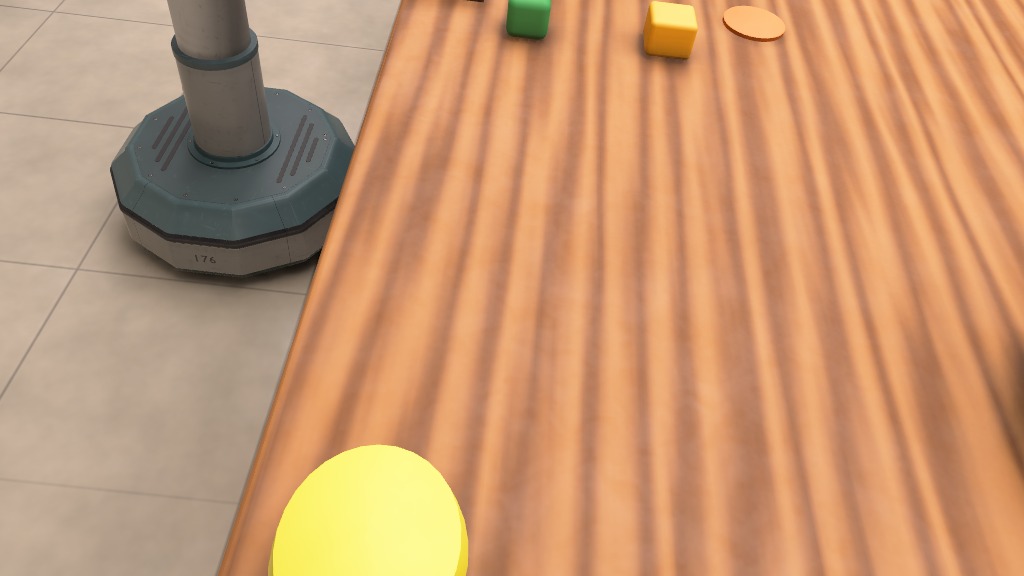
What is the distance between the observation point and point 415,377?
0.607 meters

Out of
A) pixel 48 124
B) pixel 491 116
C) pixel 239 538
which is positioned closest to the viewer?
pixel 239 538

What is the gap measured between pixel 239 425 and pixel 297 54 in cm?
128.5

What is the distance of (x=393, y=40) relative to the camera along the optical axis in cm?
92.1

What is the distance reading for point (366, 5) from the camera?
2.589 meters

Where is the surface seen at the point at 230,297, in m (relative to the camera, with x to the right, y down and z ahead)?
(-0.609, 0.021, 1.720)

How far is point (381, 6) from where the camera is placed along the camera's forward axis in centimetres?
259.4

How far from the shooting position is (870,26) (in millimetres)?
1052

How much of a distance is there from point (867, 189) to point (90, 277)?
1.568 m

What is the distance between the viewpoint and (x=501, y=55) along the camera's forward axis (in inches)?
36.23

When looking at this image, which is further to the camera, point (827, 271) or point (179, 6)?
point (179, 6)

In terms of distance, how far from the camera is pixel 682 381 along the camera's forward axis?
628 mm

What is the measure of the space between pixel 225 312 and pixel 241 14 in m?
0.607

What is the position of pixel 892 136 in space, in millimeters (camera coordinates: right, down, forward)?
(423, -169, 884)

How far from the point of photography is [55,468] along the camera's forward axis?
4.660 feet

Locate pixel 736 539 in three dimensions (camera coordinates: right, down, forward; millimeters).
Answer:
(153, 172, 542)

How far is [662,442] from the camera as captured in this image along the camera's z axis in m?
0.589

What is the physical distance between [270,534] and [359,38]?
2174mm

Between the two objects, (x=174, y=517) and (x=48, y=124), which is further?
(x=48, y=124)

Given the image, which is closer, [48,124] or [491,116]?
[491,116]

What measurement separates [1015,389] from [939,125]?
37.7 cm

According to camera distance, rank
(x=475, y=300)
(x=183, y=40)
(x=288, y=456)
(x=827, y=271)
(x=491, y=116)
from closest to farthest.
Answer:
(x=288, y=456)
(x=475, y=300)
(x=827, y=271)
(x=491, y=116)
(x=183, y=40)

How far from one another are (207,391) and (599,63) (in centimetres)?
104.8
